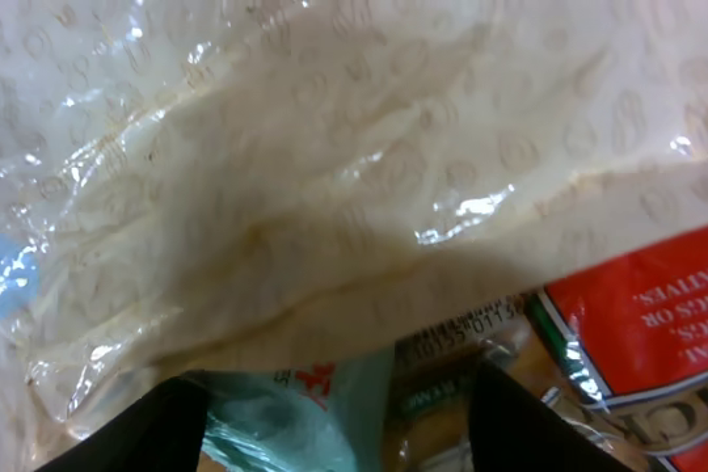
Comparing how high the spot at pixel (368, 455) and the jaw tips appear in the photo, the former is lower.
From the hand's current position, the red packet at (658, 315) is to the right.
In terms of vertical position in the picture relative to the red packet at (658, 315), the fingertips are further down.
